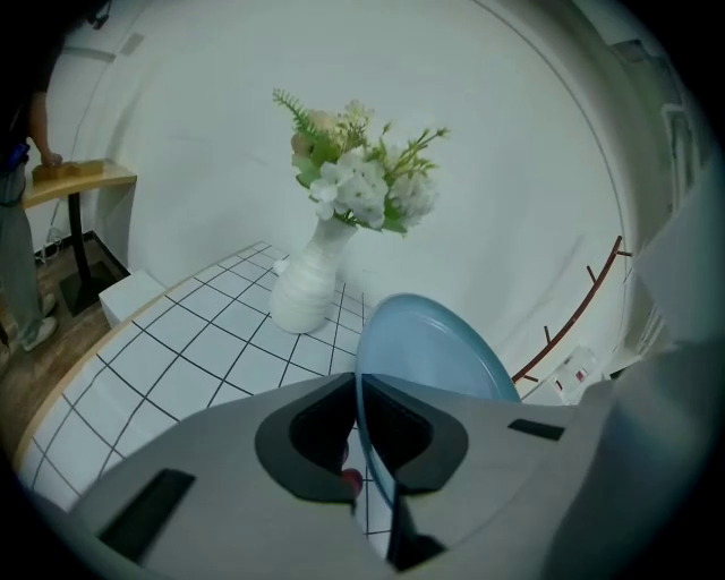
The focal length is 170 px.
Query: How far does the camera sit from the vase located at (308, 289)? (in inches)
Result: 9.4 in, roughly.
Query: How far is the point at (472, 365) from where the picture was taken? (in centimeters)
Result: Close to 18.1 cm.
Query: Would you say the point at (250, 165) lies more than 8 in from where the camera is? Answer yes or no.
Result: yes
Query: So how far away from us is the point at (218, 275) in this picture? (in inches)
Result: The camera is 10.9 in from the point at (218, 275).
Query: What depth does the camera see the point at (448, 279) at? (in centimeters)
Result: 57.2 cm.
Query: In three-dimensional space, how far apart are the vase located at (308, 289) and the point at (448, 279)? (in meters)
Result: Close to 0.518 m.
